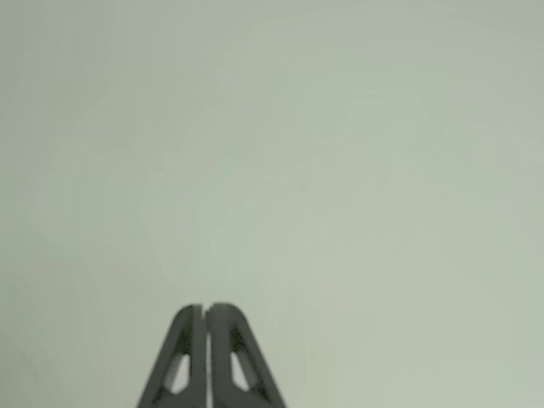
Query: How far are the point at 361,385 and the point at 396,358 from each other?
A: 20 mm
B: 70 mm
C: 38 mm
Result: B
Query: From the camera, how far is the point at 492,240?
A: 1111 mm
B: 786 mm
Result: B
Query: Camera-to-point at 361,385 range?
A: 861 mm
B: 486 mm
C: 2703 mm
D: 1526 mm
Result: A
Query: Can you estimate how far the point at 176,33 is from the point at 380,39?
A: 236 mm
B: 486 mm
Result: A
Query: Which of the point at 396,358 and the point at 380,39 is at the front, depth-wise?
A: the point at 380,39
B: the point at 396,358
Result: A
